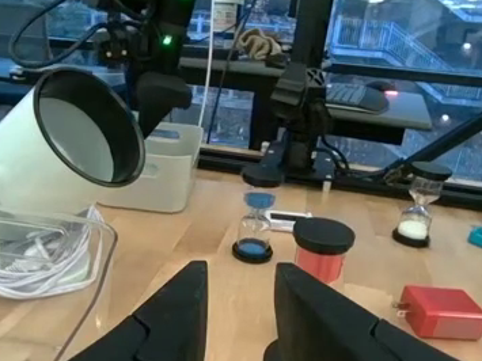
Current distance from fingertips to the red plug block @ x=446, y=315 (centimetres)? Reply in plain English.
The distance from the fingertips to the red plug block @ x=446, y=315 is 33.9 centimeters.
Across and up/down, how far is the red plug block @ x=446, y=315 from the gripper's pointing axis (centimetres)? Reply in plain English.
The in-plane displacement from the gripper axis to the red plug block @ x=446, y=315 amounts to 20.0 centimeters to the right and 16.1 centimeters down.
